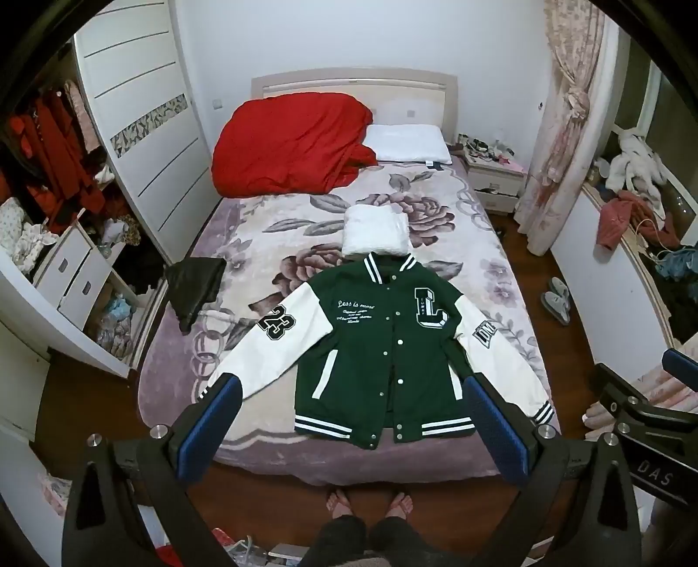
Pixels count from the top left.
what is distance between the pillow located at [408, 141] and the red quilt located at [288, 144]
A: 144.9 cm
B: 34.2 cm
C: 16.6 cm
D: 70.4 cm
D
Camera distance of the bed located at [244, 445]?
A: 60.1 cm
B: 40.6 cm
A
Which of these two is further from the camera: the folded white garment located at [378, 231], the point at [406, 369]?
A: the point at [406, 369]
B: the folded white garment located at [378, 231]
B
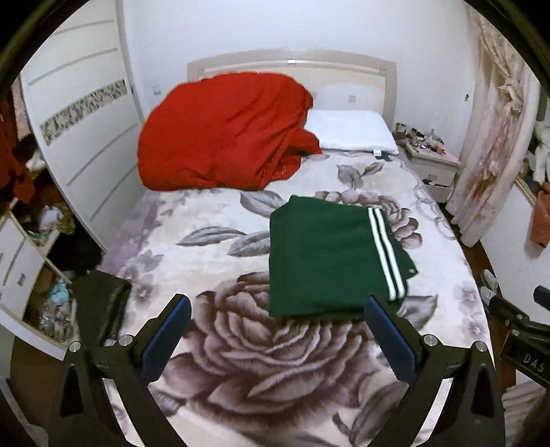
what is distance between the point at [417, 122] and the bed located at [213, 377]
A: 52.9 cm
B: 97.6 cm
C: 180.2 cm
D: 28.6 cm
C
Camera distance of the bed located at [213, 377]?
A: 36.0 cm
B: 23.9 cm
A
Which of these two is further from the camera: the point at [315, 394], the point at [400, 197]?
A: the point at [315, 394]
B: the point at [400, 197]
B
